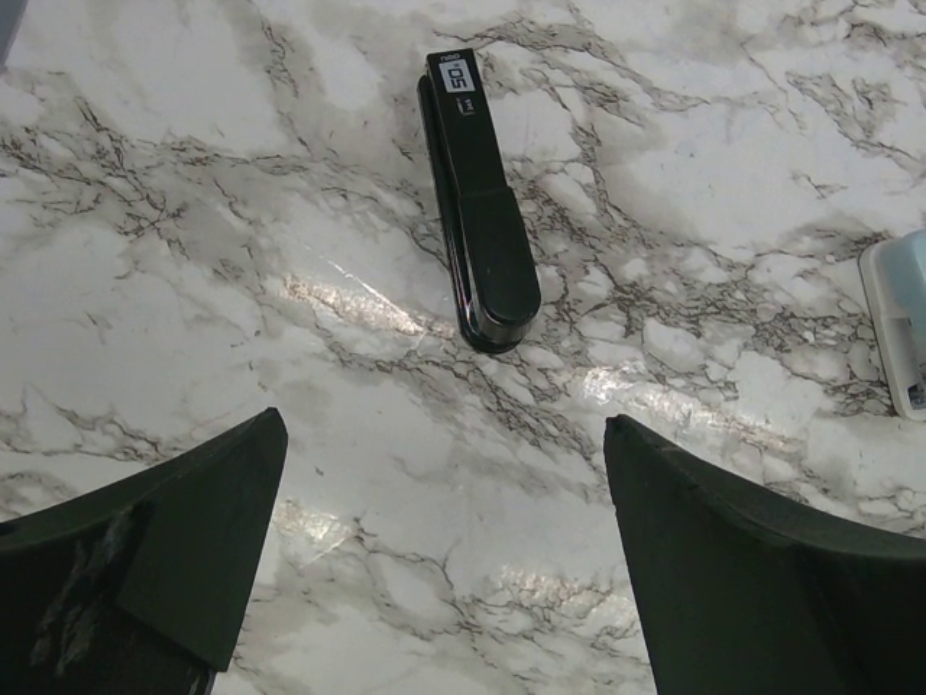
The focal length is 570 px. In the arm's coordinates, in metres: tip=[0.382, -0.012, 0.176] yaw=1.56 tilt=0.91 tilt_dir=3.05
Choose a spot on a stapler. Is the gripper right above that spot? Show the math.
Stapler: at (891, 264)
Going straight down, the gripper lands at: (424, 399)
Gap right in the image ≈ 0.254 m
Gap up in the image ≈ 0.073 m
Image right, in the arm's axes = (cos(yaw), sin(yaw)) = (cos(1.56), sin(1.56)) = (0.011, 1.000)
Image up, in the arm's axes = (-sin(yaw), cos(yaw)) = (-1.000, 0.011)
Move = gap right × image right + gap up × image up = 0.254 × (0.011, 1.000) + 0.073 × (-1.000, 0.011) = (-0.070, 0.255) m
Target = tip + move = (0.382, -0.012) + (-0.070, 0.255) = (0.312, 0.243) m
Length of the move = √((-0.070)² + 0.255²) = 0.264 m
Lined up (within 0.02 m)? 0.264 ≥ 0.02, so no
